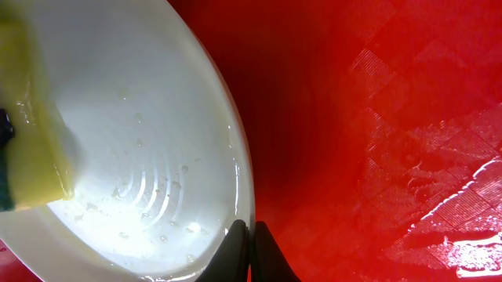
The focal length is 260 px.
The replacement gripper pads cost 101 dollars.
Distance from the jaw tips to the plate located at (141, 134) along the approach axis? Use centimeters. Leave out the unit.
Answer:
3.4
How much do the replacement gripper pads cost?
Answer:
101 dollars
From the tips of the fingers, how far forward along the approach axis is the sponge located at (32, 157)? Use centimeters. Leave out the unit.
Answer:
4.5
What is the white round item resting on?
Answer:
It is resting on a shiny red surface.
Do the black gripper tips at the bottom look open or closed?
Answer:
Closed, or nearly so
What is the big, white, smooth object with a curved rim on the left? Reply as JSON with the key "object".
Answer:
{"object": "plate"}
